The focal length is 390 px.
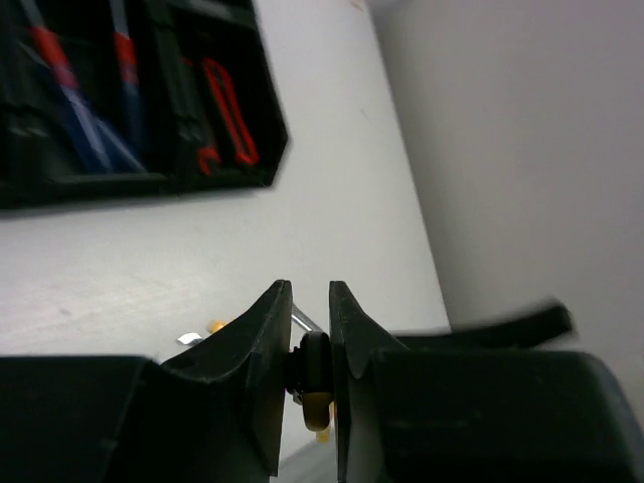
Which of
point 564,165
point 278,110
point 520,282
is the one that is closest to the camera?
point 278,110

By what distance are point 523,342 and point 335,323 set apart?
170mm

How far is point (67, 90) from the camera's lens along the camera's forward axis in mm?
309

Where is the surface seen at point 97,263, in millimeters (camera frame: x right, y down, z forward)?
(-199, 14, 340)

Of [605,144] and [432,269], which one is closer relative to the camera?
[605,144]

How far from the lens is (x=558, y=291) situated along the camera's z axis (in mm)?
665

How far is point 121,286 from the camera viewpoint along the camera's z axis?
13.79 inches

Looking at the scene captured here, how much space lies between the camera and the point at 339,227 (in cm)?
57.7

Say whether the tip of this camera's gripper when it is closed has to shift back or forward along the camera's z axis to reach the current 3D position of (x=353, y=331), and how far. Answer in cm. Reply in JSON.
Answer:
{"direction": "back", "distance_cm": 5.6}

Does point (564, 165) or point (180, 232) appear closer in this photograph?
point (180, 232)

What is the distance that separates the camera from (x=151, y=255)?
1.233 feet

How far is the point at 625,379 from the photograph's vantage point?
0.612 m

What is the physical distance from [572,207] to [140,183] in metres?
0.637

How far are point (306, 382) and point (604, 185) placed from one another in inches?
26.38

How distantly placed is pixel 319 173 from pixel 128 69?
287 mm

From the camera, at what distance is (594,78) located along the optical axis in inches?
23.44

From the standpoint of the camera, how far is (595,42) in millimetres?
589

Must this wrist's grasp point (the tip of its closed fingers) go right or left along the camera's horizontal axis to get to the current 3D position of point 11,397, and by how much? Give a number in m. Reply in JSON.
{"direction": "left", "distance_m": 0.020}

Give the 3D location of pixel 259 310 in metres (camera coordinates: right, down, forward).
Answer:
(-0.018, 0.018, 0.110)

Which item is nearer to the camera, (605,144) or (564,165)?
(605,144)

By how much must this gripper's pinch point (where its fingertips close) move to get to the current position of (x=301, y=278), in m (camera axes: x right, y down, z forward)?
(-0.024, 0.024, 0.354)

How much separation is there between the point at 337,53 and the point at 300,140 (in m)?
0.223

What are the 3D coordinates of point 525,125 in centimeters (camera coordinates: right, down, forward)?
(34.6, -20.9, 67.0)

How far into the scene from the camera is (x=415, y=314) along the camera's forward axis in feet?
2.183

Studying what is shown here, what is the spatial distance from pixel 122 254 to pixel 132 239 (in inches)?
0.65

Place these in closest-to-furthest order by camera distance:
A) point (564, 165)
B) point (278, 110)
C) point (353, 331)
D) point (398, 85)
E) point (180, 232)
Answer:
point (353, 331), point (180, 232), point (278, 110), point (564, 165), point (398, 85)

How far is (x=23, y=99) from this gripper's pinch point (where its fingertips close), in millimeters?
251
